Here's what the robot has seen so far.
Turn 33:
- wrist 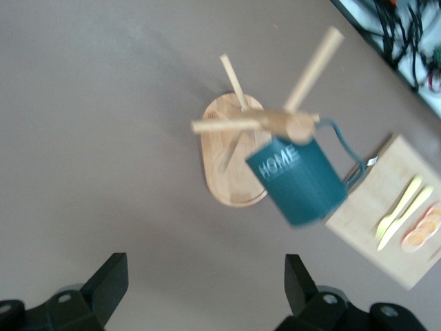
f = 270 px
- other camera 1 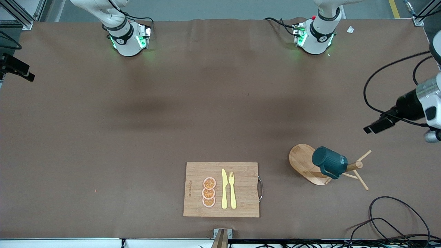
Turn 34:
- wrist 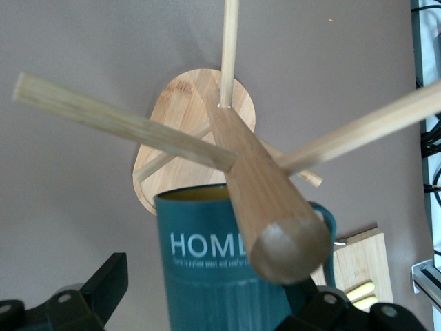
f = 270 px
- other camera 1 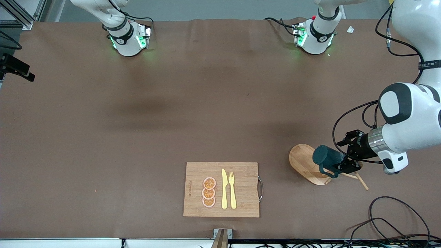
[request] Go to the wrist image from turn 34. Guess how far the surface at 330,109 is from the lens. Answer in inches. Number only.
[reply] 14.4
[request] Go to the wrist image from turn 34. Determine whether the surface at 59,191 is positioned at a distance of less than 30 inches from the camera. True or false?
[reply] True
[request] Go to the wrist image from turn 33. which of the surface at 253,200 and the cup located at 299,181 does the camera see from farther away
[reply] surface at 253,200
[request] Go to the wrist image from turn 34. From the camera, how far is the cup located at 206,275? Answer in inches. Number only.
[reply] 5.0
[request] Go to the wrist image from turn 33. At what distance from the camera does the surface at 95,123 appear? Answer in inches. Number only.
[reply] 18.2
